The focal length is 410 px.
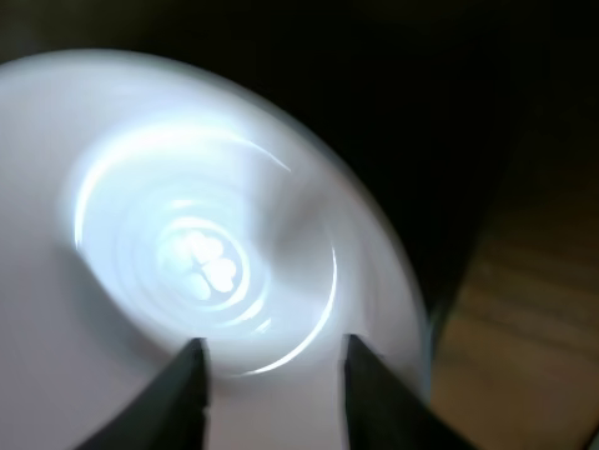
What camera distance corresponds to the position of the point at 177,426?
66 mm

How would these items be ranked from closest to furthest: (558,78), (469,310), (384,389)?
(384,389)
(558,78)
(469,310)

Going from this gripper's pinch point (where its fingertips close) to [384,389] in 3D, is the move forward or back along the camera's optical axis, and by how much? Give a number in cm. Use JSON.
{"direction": "back", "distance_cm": 2.6}

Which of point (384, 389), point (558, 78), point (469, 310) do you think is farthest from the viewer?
point (469, 310)

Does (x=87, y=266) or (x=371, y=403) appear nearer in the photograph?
(x=371, y=403)

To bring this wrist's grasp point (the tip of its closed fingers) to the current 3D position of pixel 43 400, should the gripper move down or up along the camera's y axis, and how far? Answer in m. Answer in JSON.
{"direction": "down", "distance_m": 0.022}

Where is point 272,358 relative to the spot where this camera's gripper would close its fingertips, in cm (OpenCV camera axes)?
(-0.1, 1.0, 3.9)

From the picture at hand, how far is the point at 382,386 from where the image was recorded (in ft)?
0.23

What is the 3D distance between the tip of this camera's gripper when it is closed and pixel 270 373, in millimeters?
44

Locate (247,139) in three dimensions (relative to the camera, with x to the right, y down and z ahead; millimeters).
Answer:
(-14, -24, 111)

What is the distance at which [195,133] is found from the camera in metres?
0.11

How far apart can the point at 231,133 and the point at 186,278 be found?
5.0cm

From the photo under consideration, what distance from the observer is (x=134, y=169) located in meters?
0.12

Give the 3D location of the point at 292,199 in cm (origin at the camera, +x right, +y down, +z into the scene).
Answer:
(-0.2, -0.7, 11.5)

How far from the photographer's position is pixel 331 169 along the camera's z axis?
113 mm

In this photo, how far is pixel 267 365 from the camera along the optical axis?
135mm

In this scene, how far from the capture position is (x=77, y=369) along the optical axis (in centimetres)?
13.2

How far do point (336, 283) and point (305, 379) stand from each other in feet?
0.12

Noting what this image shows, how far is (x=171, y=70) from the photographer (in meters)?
0.11

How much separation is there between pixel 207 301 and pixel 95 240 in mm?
43

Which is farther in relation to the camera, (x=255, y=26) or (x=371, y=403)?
(x=255, y=26)

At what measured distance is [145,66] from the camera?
109mm

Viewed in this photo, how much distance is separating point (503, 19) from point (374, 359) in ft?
0.28

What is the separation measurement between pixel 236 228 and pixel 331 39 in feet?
0.19

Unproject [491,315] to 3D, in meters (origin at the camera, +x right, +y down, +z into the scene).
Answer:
(0.057, 0.027, 0.125)

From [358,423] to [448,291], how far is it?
0.06 metres

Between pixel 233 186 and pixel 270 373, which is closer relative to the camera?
pixel 233 186
